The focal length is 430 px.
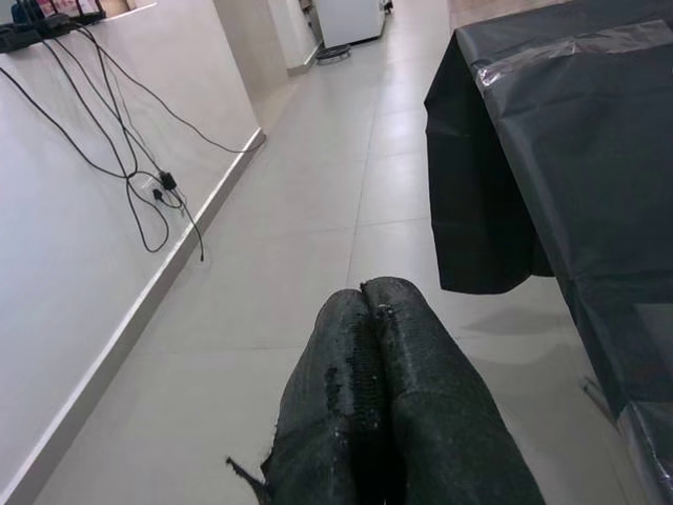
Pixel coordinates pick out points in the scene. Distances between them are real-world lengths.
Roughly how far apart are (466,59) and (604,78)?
21.8 centimetres

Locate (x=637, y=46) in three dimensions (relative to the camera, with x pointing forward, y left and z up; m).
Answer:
(0.398, -0.276, 0.189)

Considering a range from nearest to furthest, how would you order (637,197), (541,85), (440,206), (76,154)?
(637,197) < (541,85) < (440,206) < (76,154)

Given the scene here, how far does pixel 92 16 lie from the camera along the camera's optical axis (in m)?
1.306

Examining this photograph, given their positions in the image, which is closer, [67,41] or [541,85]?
[541,85]

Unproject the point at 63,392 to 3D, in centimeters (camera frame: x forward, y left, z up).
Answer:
(112.1, 72.7, -37.6)

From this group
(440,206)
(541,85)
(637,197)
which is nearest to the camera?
(637,197)

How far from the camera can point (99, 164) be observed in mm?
1303

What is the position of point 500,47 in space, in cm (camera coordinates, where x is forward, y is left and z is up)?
(50.3, -18.8, 23.8)

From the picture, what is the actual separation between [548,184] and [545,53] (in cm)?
24.2

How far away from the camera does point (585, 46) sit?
0.428 meters

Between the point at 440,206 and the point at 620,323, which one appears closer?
the point at 620,323

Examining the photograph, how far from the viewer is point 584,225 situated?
242mm

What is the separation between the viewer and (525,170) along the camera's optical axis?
31.1 centimetres

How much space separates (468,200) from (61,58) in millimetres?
1191

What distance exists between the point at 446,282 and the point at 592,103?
629mm

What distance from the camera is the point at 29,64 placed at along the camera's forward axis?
1.112 m

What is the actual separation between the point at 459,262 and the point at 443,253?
38 millimetres

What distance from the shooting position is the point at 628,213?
0.236 m

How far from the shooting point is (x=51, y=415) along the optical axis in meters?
1.078

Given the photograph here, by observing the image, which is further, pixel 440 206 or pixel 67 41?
pixel 67 41

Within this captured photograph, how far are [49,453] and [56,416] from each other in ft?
0.288

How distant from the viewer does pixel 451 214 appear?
82.9 cm
